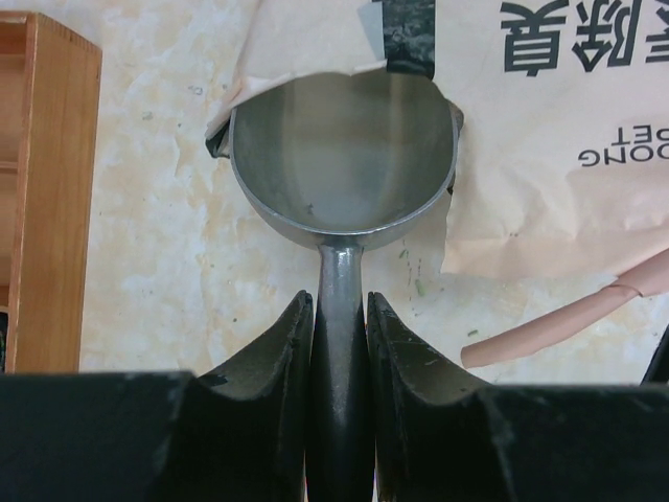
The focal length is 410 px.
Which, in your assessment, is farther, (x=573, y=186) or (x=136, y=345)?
(x=136, y=345)

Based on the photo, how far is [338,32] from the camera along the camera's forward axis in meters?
0.142

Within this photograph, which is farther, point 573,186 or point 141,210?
point 141,210

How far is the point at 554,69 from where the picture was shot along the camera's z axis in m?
0.144

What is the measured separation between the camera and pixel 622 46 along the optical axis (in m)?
0.143

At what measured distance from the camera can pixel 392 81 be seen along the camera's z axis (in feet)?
0.573

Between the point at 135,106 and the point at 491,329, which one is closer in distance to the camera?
the point at 491,329

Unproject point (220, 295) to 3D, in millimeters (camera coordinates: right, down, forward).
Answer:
(-78, 28, 265)

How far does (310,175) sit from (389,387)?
0.349ft

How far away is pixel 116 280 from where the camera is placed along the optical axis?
0.914 ft

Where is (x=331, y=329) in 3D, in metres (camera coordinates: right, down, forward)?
(-0.002, 0.023, 0.122)

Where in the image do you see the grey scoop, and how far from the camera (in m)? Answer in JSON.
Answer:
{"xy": [344, 157], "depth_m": 0.172}

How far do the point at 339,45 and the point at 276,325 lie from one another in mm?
98

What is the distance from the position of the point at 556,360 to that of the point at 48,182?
31.8 cm

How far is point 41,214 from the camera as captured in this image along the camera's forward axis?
24.3 cm

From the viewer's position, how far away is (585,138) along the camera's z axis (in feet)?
0.501

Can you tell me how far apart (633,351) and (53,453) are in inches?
10.62

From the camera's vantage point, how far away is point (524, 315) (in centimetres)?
23.3
